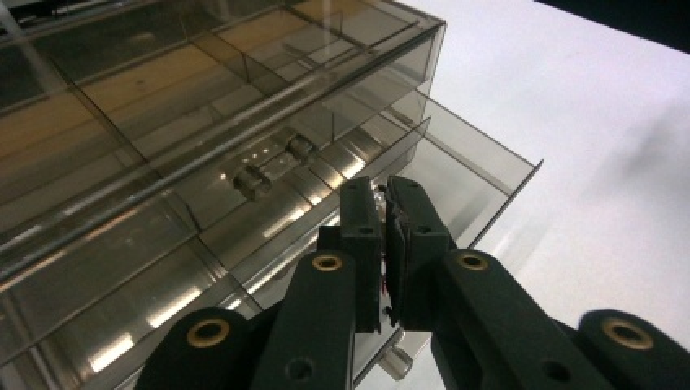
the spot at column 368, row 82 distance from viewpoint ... 16cm.
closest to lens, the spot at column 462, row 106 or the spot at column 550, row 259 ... The spot at column 550, row 259.
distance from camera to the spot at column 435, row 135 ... 22cm.
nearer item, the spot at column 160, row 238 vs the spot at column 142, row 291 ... The spot at column 160, row 238.
